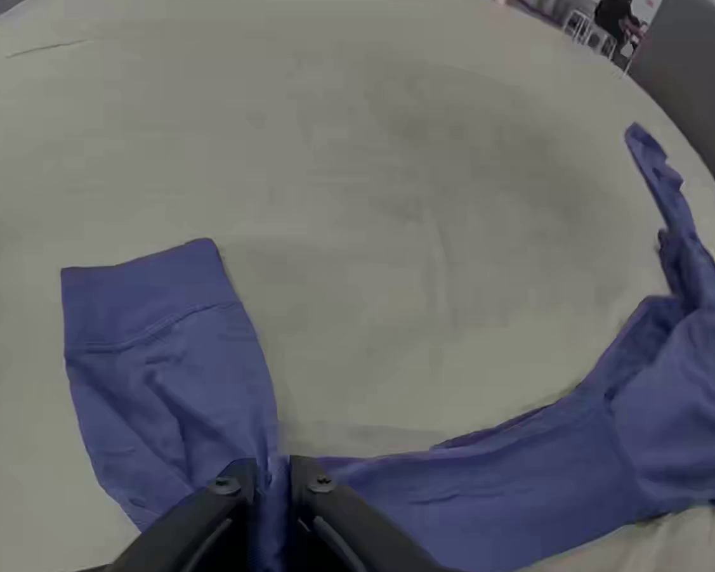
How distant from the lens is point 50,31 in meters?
0.338

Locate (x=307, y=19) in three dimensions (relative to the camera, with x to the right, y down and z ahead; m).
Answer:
(-0.048, -0.383, 0.429)

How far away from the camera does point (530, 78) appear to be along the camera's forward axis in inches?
20.00

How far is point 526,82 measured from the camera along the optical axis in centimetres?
48.7

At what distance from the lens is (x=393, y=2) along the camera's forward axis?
58.0cm

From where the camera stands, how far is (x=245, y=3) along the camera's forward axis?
44.3cm

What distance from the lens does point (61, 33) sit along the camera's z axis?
0.333m

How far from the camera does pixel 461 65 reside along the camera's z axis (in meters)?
0.444

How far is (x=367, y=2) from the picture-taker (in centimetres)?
54.2

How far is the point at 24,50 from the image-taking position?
29.9 centimetres

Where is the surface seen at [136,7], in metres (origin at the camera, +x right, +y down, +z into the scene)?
(-0.325, -0.475, 0.402)
